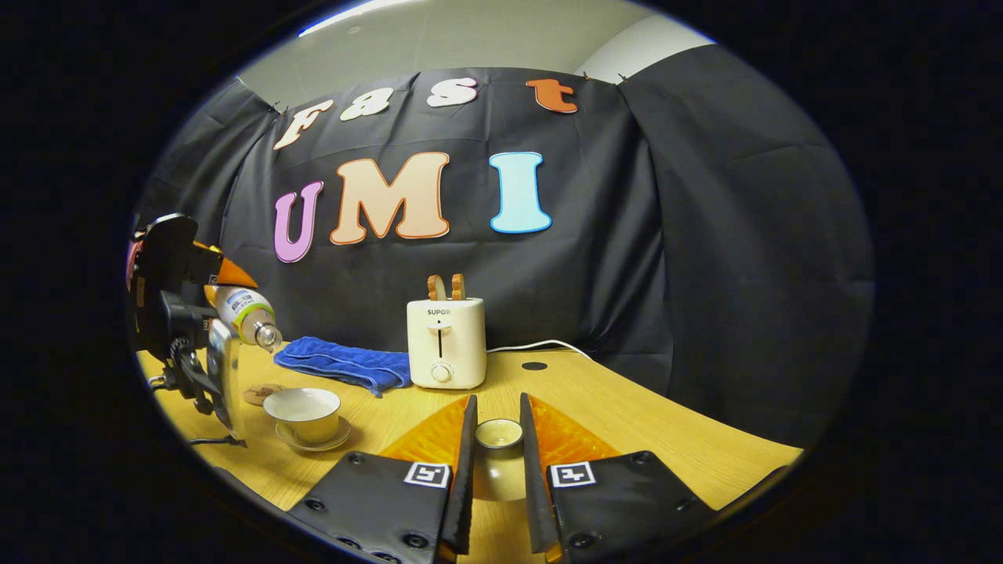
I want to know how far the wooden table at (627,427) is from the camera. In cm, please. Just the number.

23.7

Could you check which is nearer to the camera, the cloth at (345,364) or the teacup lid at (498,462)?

teacup lid

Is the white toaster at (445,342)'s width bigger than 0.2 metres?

no

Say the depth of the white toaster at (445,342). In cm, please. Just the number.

40.2

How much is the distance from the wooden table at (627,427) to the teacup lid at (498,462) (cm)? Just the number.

23.2

